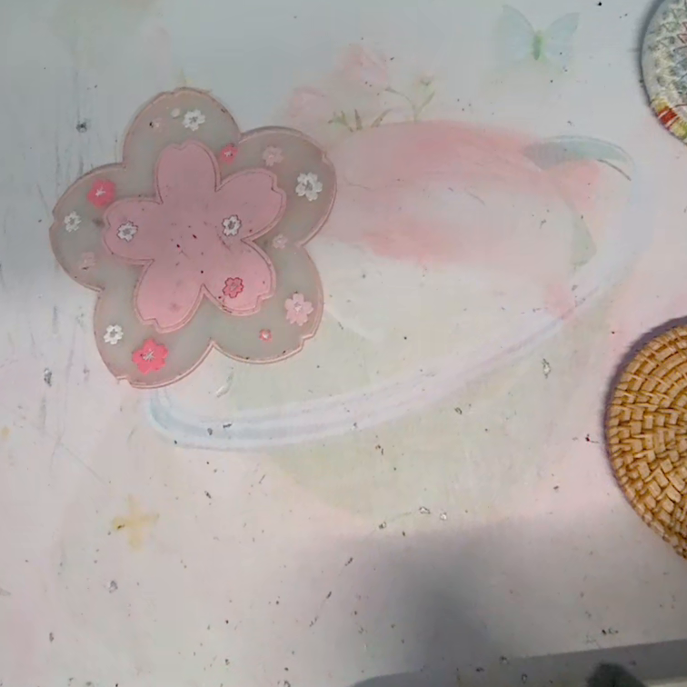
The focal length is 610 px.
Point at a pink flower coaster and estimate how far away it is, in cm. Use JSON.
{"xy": [184, 228], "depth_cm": 32.7}
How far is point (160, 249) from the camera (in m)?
0.33
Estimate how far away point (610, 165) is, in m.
0.32
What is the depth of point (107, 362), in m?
0.32
